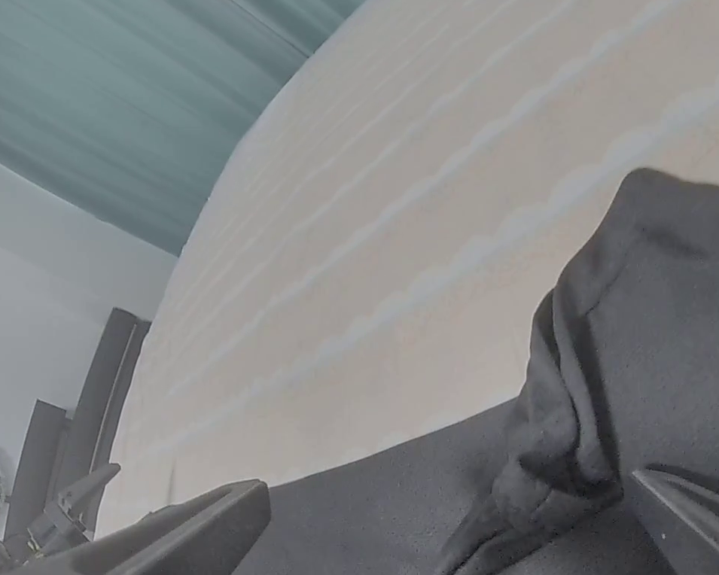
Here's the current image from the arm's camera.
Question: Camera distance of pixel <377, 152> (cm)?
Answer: 31.7 cm

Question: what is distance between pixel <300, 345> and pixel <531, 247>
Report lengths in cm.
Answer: 17.7 cm

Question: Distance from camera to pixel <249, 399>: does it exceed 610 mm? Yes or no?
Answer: No

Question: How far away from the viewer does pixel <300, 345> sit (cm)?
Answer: 27.3 cm

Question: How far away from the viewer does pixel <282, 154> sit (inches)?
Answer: 24.7 in

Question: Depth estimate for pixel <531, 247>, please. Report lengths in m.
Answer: 0.148 m

